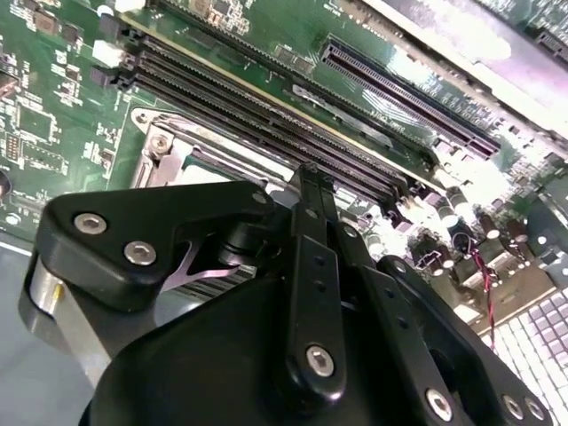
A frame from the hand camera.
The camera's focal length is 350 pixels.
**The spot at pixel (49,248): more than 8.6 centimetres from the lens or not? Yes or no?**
No

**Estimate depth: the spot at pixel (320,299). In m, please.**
0.077 metres

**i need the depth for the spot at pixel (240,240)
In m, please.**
0.106 metres

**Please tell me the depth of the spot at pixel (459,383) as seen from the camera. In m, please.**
0.086 metres

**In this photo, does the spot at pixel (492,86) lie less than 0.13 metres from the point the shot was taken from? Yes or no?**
Yes

